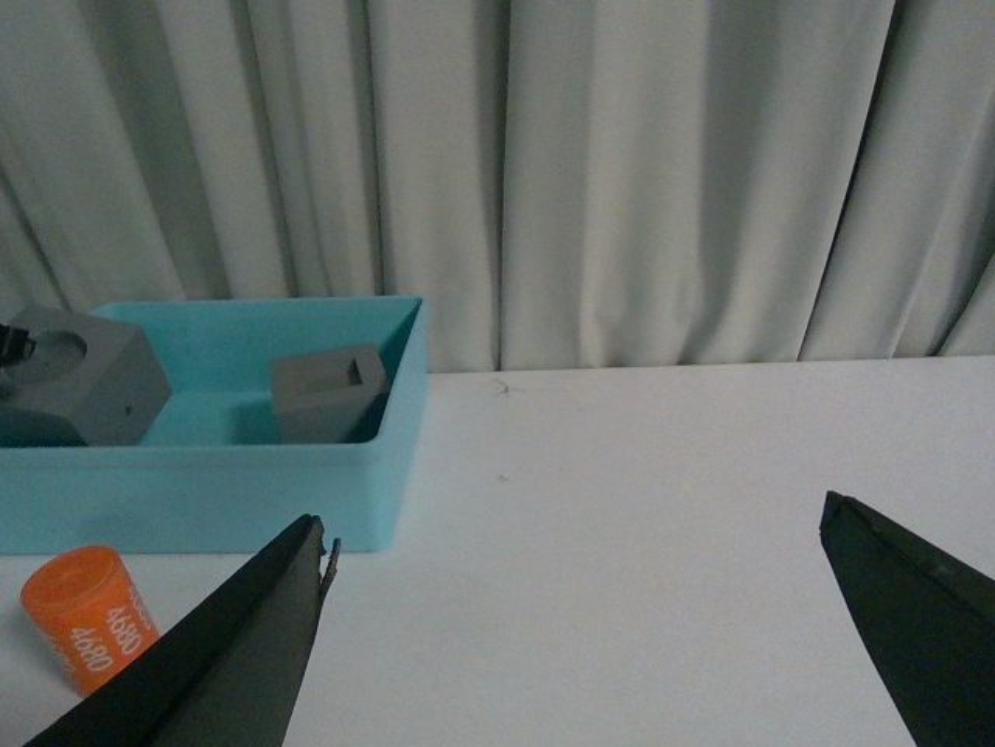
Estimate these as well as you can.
Question: sideways + vertical offset from gripper axis to the cylinder
Report lengths in centimeters. Digits only. Use signs: + is right and up.
Answer: -22.1, -19.7

Question: Quick check: fingertips to the cylinder, along the approach axis, how far? Report lengths in centimeters. Digits only.
Answer: 13.8

